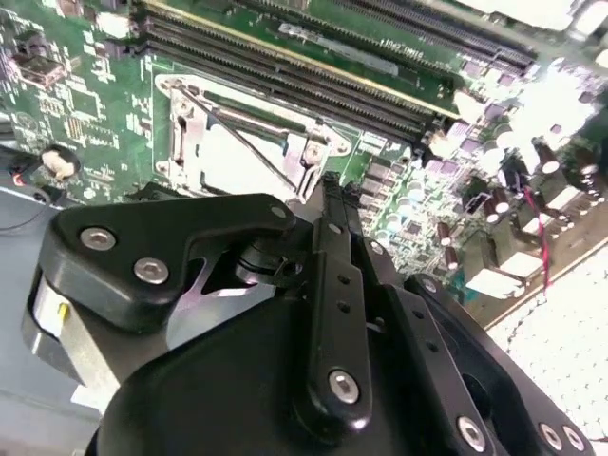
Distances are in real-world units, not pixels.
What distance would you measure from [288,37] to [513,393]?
0.13 meters

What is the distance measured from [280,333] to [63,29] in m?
0.19

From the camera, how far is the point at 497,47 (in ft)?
0.45

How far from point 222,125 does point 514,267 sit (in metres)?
0.16

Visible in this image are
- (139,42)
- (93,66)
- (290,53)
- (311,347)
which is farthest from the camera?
(93,66)

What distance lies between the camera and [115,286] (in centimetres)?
6.6

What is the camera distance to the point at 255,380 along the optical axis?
0.06m

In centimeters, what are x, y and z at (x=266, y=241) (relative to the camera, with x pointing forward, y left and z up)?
(10.6, 1.0, -0.4)

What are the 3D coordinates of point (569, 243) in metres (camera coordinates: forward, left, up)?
(0.177, -0.127, -0.008)

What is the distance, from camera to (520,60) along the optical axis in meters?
0.14

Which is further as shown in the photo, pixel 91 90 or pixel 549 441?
pixel 91 90

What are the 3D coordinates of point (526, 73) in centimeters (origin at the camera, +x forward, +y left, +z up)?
(14.3, -8.6, 5.9)

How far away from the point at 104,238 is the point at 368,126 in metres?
0.14

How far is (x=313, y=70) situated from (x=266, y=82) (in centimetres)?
2.2

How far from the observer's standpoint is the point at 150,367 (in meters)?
0.06

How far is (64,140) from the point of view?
227 millimetres

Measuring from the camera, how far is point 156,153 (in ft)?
0.72

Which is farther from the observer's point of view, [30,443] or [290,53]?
[30,443]

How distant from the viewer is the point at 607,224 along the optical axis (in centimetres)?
16.0

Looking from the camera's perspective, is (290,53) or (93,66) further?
(93,66)

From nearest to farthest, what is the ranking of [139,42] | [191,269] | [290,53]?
[191,269] → [290,53] → [139,42]

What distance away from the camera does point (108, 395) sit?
6.5 centimetres
